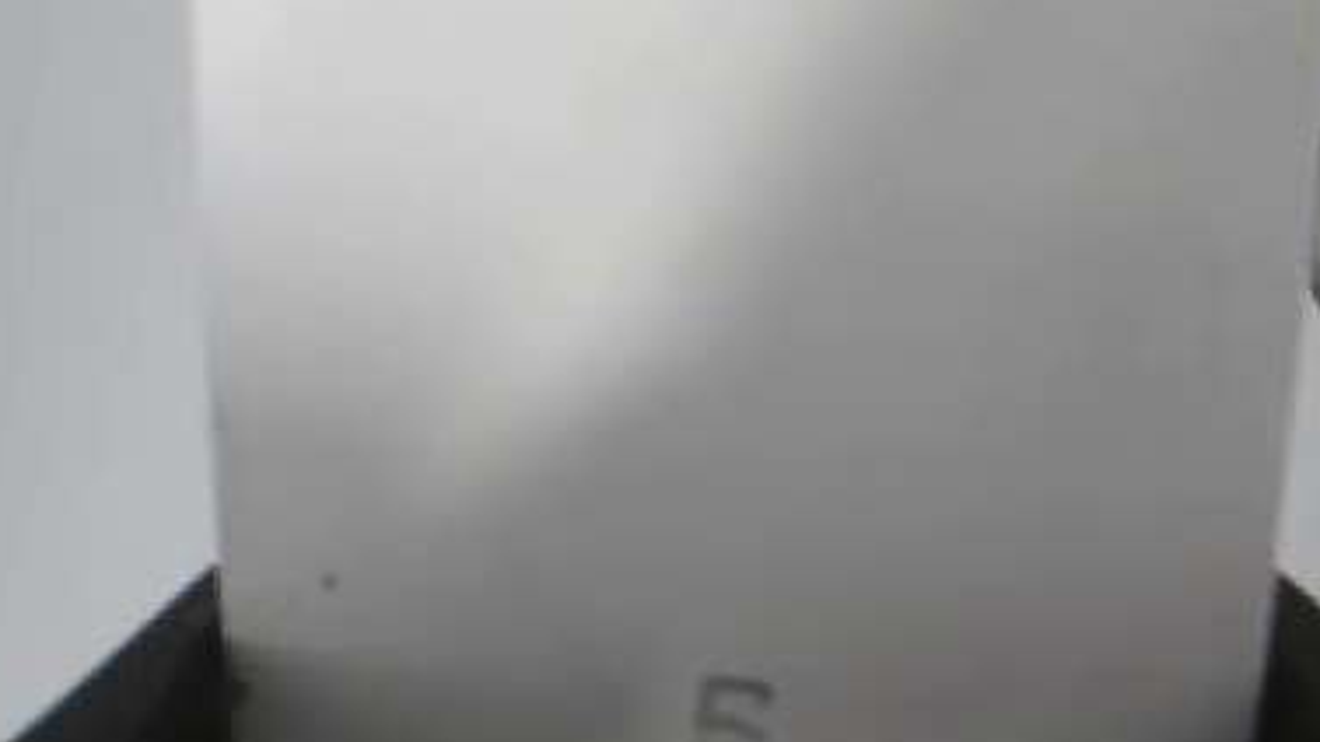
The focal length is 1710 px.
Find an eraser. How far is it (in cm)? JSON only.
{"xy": [740, 239], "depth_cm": 9.2}
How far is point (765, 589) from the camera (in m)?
0.097
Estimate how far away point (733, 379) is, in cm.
9.4
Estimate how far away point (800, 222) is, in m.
0.092
